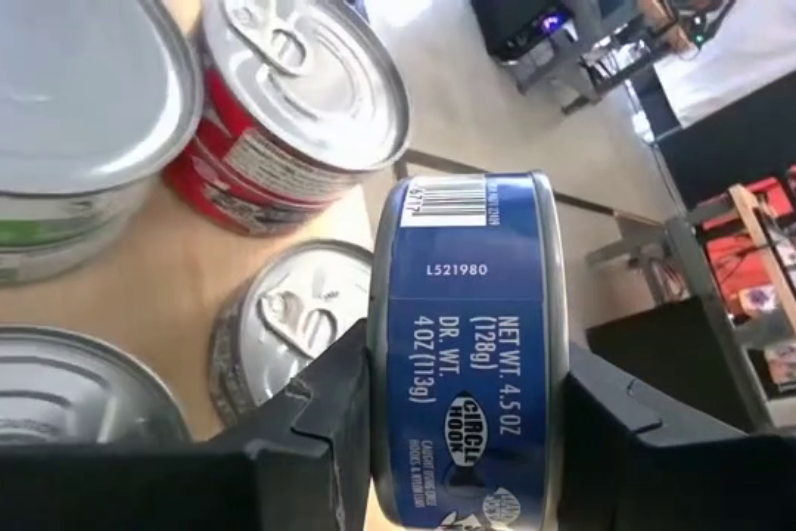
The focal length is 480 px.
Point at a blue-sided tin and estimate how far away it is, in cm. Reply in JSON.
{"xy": [468, 347], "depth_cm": 8.0}
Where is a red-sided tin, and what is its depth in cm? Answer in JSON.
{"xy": [289, 109], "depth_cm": 15.9}
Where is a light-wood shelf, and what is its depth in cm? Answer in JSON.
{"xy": [765, 244], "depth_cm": 217.3}
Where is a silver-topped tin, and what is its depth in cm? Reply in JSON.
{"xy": [289, 332], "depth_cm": 16.4}
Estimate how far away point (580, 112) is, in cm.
365.6
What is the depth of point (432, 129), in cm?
223.9
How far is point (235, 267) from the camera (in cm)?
19.2
